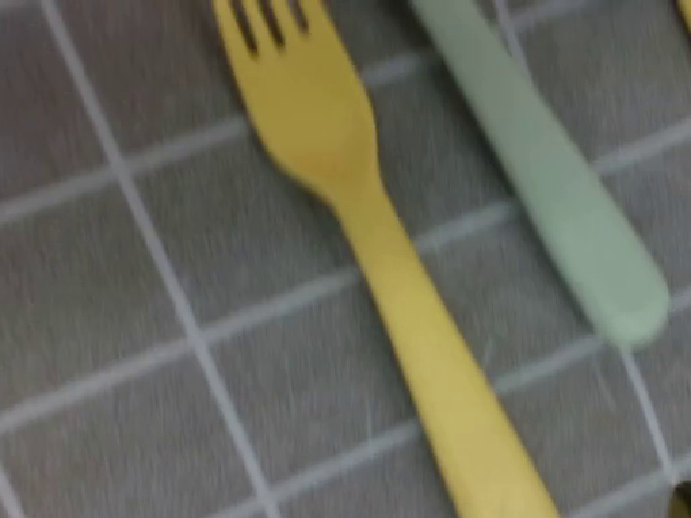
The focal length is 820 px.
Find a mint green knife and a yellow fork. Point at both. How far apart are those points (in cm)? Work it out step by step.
Mint green knife: pixel (548, 170), depth ≈ 20.6 cm
Yellow fork: pixel (389, 292), depth ≈ 20.1 cm
Offset in the image plane ≈ 5.0 cm
Depth offset = 20.6 - 20.1 = 0.5 cm
Straight-line distance = sqrt(offset in the image plane^2 + depth offset^2) = sqrt(5.0^2 + 0.5^2) = 5.0 cm
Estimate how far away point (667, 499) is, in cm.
22.6
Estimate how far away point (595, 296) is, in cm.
21.1
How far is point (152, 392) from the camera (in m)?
0.192
